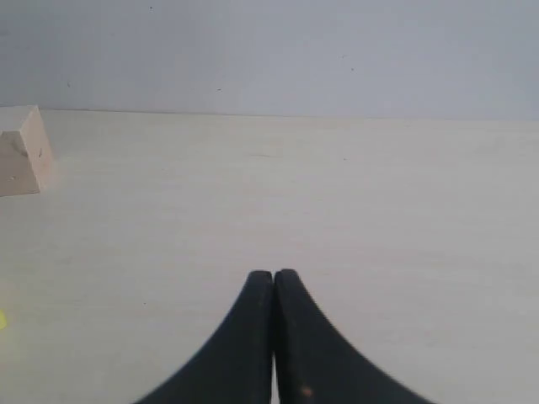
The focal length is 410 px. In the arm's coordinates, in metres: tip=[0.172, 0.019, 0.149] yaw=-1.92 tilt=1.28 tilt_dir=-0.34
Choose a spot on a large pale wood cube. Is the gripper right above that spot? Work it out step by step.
Large pale wood cube: pixel (25, 147)
Where the gripper would land: below the image
Error right in the image ≈ -0.270 m
Error up in the image ≈ 0.323 m
Image right, in the arm's axes = (cos(yaw), sin(yaw)) = (cos(-1.92), sin(-1.92)) = (-0.342, -0.940)
Image up, in the arm's axes = (-sin(yaw), cos(yaw)) = (0.940, -0.342)
Move = error right × image right + error up × image up = -0.270 × (-0.342, -0.940) + 0.323 × (0.940, -0.342) = (0.396, 0.143) m
Goal = tip + move = (0.172, 0.019) + (0.396, 0.143) = (0.568, 0.162) m
Distance to move = √(0.396² + 0.143²) = 0.421 m
Lined up (within 0.02 m)? 0.421 ≥ 0.02, so no
